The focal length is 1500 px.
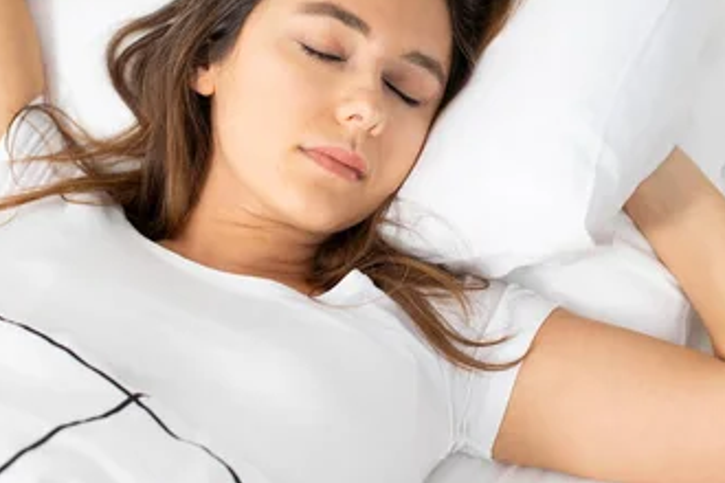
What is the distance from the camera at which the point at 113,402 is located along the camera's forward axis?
1180 millimetres

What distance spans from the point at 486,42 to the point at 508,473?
0.42 metres

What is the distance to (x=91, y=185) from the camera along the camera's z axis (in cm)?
149

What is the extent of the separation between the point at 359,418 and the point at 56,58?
1.85 ft

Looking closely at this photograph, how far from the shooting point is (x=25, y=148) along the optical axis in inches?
58.2

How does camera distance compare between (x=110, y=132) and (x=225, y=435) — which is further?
(x=110, y=132)

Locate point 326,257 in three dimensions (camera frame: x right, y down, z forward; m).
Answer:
(-0.04, 0.02, 1.52)

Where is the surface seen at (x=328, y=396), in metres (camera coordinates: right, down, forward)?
(-0.03, 0.13, 1.30)

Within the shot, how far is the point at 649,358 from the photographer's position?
4.44ft

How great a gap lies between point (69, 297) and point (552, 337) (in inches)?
17.4

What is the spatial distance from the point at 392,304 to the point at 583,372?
0.19 m

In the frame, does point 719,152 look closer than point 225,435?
No

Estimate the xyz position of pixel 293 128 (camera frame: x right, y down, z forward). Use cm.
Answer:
(-6, -10, 137)

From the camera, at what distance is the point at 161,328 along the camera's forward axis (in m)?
1.33

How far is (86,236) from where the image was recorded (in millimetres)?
1427

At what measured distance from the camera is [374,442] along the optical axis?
1.30 metres

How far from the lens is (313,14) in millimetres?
1416

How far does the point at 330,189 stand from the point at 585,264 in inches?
10.7

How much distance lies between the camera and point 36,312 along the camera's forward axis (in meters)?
1.34

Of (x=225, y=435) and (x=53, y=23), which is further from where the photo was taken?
(x=53, y=23)

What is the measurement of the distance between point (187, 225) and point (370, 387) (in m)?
0.31
